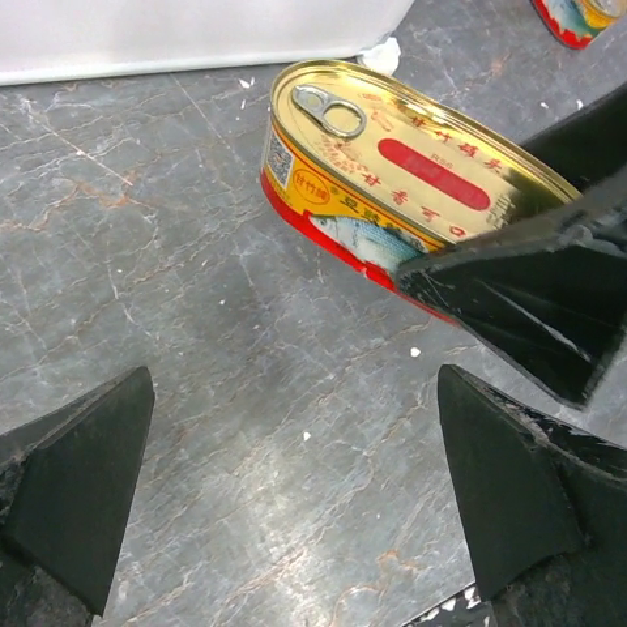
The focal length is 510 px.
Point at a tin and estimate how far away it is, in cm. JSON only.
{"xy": [366, 156], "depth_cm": 19.8}
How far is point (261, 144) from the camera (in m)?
0.355
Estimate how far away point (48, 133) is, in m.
0.307
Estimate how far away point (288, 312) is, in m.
0.328
